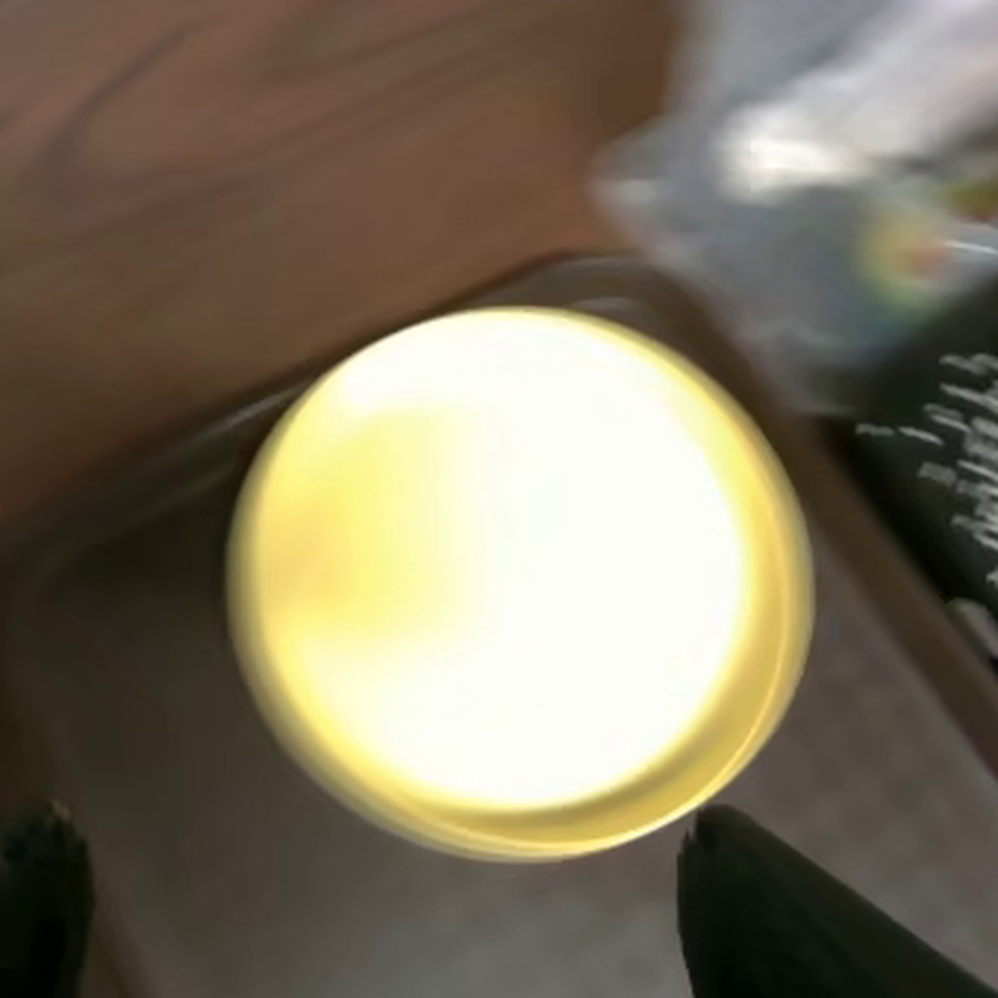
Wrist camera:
- Relative to the brown tray at (292, 925), where is the yellow plate at (522, 563) along the camera's left/right, up/down and forward/back axes? Answer in centimetres.
= right 7.6, up 11.0 and forward 4.0
- In terms of width, is the yellow plate at (522, 563) smaller than 10 cm? (Y/N)
= N
